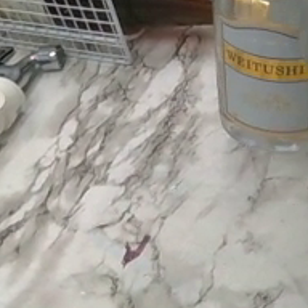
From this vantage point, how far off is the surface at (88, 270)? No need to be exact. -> Approximately 43 cm.
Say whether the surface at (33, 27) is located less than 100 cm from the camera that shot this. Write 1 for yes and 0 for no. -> 1
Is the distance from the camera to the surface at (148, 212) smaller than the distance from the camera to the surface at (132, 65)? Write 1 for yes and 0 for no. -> 1
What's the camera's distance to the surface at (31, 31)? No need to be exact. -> About 59 cm.
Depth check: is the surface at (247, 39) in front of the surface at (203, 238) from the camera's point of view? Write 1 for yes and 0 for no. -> 1
